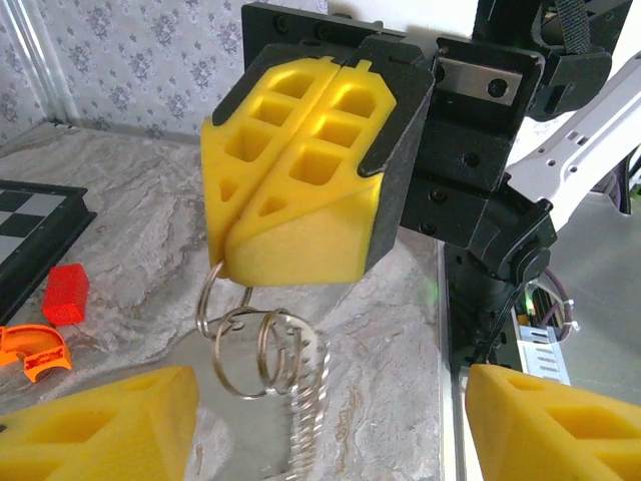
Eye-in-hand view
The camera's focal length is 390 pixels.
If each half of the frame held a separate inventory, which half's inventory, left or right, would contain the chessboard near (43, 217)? Left.
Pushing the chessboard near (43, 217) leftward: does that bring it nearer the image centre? No.
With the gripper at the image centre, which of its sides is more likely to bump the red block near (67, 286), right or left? Left.
